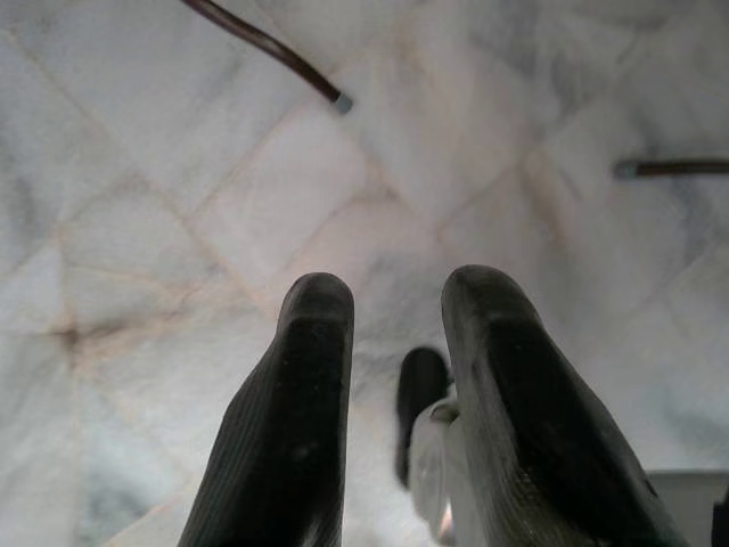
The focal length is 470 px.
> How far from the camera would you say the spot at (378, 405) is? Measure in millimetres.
About 641 millimetres.
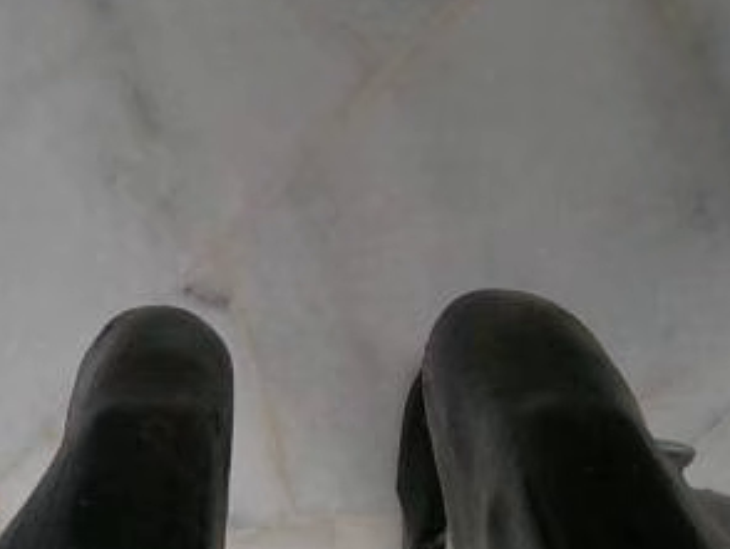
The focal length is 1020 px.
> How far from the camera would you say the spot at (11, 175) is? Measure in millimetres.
About 643 millimetres.
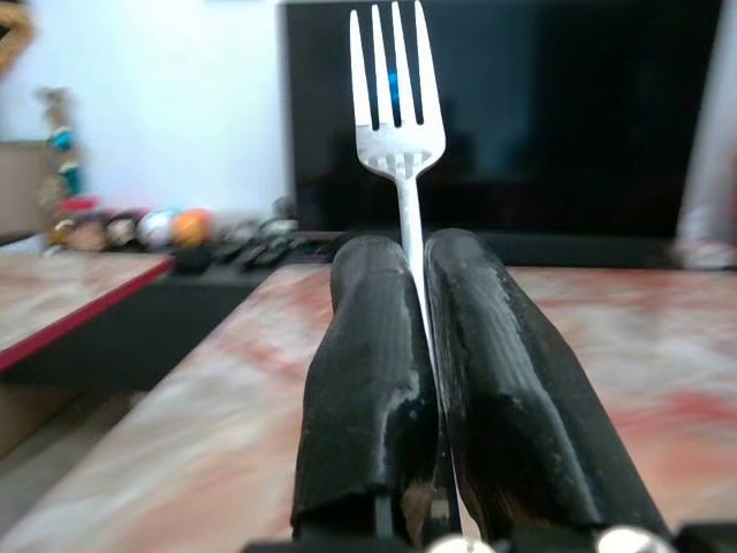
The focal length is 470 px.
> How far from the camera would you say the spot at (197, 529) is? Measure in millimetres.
About 258 millimetres.
